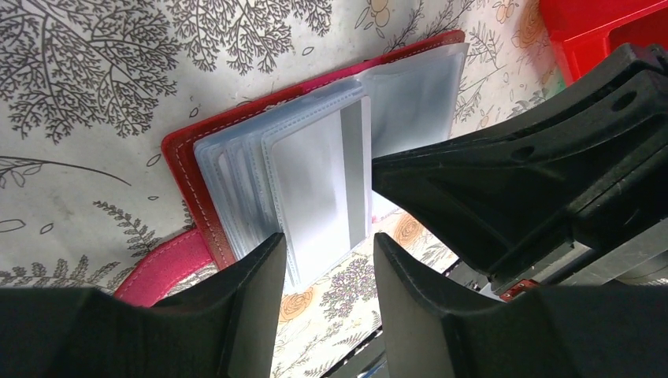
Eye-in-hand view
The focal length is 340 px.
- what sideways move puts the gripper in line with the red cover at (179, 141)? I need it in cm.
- 5.2 cm to the left.
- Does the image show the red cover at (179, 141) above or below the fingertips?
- Above.
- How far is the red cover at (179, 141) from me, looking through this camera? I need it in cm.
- 11.7 cm.
